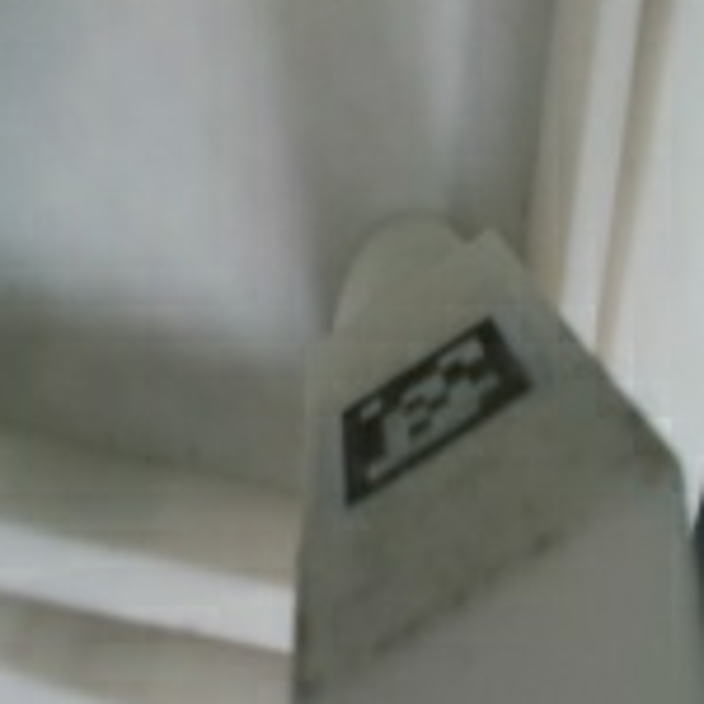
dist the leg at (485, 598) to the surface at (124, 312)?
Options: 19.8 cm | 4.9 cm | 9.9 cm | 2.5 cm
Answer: 9.9 cm
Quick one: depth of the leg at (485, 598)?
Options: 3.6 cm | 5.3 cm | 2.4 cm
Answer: 5.3 cm
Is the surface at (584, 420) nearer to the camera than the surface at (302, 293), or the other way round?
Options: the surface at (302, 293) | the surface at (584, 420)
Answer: the surface at (584, 420)
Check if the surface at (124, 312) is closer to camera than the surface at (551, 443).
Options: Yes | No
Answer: No
